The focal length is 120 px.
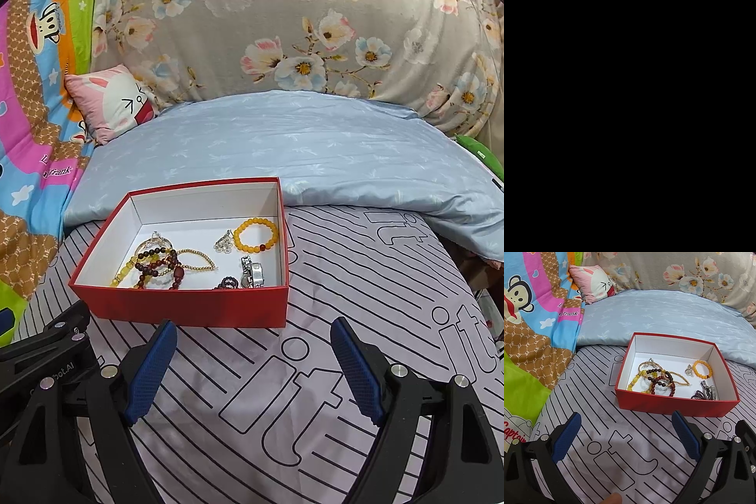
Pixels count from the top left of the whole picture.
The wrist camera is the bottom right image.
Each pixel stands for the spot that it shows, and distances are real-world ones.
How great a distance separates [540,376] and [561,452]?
31.0cm

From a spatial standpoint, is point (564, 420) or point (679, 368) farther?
point (679, 368)

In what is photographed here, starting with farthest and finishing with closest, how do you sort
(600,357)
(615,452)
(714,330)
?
(714,330), (600,357), (615,452)

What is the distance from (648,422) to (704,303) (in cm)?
96.0

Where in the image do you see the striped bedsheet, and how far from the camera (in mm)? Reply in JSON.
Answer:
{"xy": [606, 445], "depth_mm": 177}

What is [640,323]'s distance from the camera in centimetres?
38.4

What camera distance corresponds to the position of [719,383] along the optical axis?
0.733 feet

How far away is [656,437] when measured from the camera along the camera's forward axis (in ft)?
0.601

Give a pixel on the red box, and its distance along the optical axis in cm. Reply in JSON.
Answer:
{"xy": [673, 406], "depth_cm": 18.1}

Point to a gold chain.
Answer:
(678, 379)

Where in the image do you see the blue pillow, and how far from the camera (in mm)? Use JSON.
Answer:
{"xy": [664, 315], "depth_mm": 437}

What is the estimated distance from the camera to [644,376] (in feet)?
0.877

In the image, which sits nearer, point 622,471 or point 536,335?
point 622,471

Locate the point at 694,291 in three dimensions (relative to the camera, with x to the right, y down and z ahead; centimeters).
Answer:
(56.8, -74.6, 71.0)

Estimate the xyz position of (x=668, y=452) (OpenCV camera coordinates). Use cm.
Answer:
(6.5, 12.3, 16.3)

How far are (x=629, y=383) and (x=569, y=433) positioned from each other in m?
0.189

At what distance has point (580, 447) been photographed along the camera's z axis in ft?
0.566

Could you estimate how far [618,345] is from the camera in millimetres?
351

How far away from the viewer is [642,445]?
17.5 cm

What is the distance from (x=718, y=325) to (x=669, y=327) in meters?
0.312

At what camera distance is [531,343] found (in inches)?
10.17
